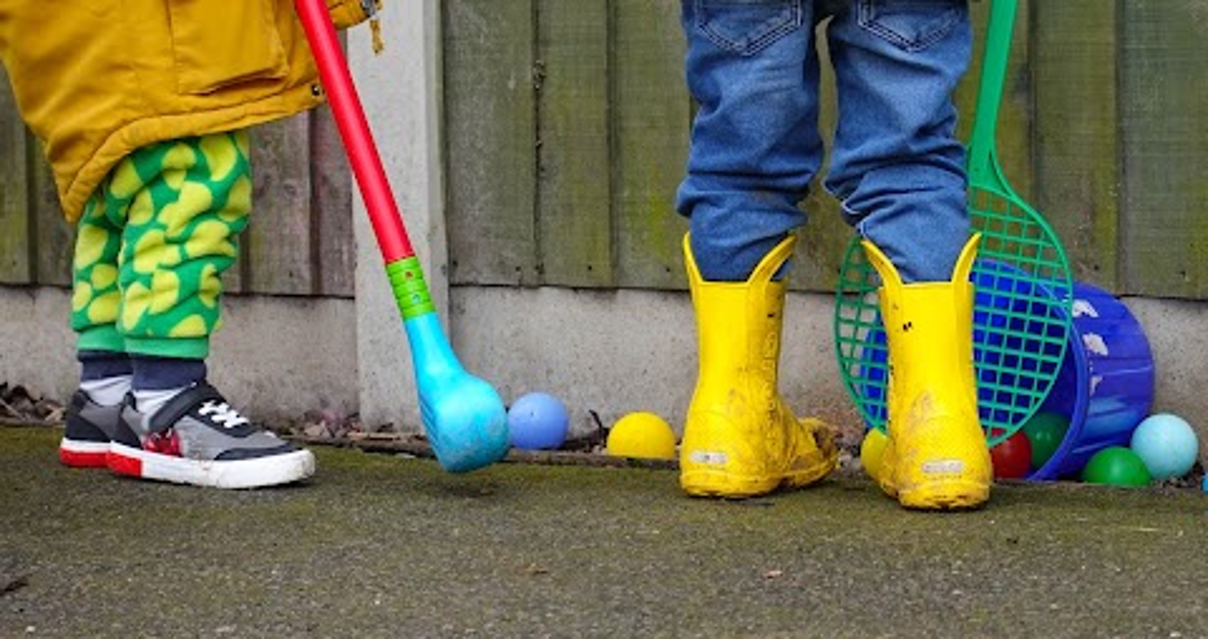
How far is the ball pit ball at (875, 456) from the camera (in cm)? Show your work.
Edge pixels: (879, 429), (865, 474)
Real size ~ 6.7 cm
Apparent size = sqrt((879 - 865)**2 + (474 - 429)**2) = 47 px
Focal length ~ 2310 px
Depth = focal length * real size / apparent size = 2310 * 6.7 / 47 = 329.3 cm
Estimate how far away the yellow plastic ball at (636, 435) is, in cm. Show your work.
Edge pixels: (606, 437), (675, 437)
Real size ~ 10.8 cm
Apparent size = 675 - 606 = 69 px
Depth = focal length * real size / apparent size = 2310 * 10.8 / 69 = 361.6 cm
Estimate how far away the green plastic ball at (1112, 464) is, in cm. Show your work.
Edge pixels: (1082, 470), (1152, 478)
Real size ~ 10.1 cm
Apparent size = sqrt((1152 - 1082)**2 + (478 - 470)**2) = 70 px
Depth = focal length * real size / apparent size = 2310 * 10.1 / 70 = 333.3 cm
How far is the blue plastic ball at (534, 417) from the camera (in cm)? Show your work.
Edge pixels: (507, 421), (569, 421)
Real size ~ 9.9 cm
Apparent size = 569 - 507 = 62 px
Depth = focal length * real size / apparent size = 2310 * 9.9 / 62 = 368.9 cm
